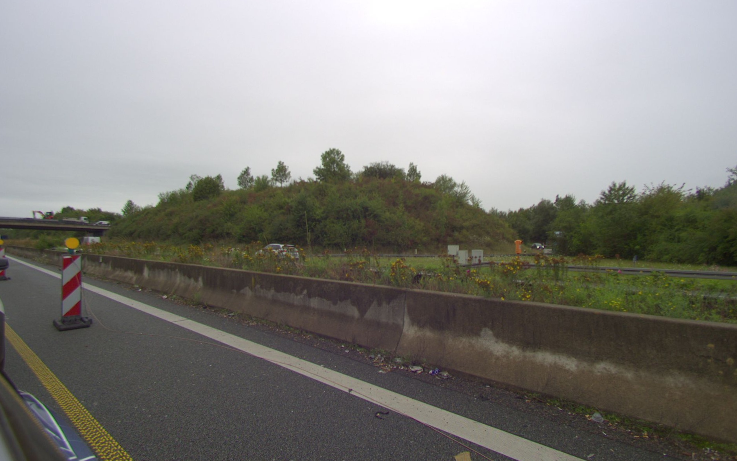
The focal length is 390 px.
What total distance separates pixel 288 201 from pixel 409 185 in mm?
24753

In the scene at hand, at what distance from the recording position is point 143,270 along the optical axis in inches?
461

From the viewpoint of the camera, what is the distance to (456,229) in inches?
2593

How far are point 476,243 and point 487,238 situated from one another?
407cm

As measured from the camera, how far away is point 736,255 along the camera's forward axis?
27.0 m

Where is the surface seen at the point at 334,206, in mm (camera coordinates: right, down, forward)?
(-5452, -3717, 61918)

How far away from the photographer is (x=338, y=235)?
56822mm

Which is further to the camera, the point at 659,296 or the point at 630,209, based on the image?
the point at 630,209

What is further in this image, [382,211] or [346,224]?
[382,211]

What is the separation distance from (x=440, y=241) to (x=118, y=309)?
55790mm

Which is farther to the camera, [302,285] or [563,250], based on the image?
[563,250]

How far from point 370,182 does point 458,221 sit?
19.4m

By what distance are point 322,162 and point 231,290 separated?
70013mm

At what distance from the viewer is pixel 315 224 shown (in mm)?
59293

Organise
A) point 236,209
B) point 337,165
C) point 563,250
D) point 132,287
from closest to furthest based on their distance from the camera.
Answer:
point 132,287 → point 563,250 → point 236,209 → point 337,165

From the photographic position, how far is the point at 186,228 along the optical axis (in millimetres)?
73803

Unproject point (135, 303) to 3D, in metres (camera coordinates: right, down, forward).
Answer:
(-5.33, 1.61, 8.86)

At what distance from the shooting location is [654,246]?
32352 mm

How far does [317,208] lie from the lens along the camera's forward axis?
194 ft

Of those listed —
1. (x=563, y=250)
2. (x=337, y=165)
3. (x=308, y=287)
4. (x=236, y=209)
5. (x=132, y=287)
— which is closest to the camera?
(x=308, y=287)

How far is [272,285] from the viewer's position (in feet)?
22.5

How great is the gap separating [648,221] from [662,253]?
527cm

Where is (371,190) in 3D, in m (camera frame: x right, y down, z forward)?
(0.43, -6.94, 69.91)
